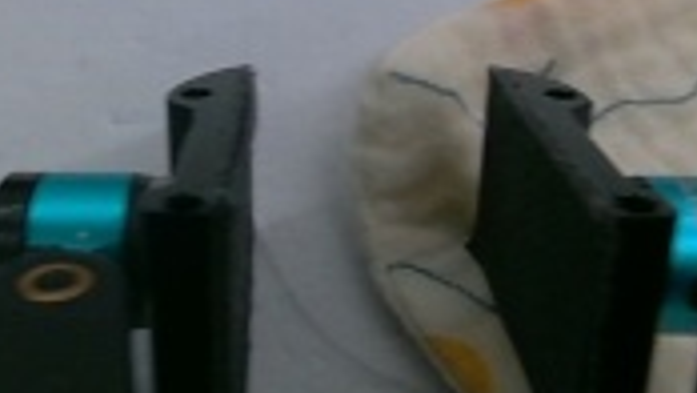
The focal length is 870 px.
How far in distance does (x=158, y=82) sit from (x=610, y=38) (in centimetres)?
6.1

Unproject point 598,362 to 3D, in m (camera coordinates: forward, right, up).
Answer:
(0.074, 0.020, -0.013)

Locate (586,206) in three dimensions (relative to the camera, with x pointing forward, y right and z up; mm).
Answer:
(73, 19, -1)

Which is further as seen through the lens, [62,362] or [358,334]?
[358,334]

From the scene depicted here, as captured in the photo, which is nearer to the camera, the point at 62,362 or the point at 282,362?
the point at 62,362

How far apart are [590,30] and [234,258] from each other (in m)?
0.057

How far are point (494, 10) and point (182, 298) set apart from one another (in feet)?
0.202

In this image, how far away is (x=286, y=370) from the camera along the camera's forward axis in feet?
0.346

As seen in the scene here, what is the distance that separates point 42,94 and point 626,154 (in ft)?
0.253

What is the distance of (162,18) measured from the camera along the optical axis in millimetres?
126

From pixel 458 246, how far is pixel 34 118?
6.1cm

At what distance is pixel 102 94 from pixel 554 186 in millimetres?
68

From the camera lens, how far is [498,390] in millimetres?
104

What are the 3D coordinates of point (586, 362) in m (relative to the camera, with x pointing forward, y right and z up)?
(0.075, 0.019, -0.013)

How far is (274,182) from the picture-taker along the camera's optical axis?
11.6cm

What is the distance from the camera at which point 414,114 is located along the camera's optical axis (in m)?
0.104

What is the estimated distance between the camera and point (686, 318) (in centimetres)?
7.7

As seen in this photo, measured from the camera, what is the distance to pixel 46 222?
75 millimetres

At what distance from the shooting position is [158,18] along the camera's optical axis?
126 mm

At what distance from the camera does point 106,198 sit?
7.7 cm
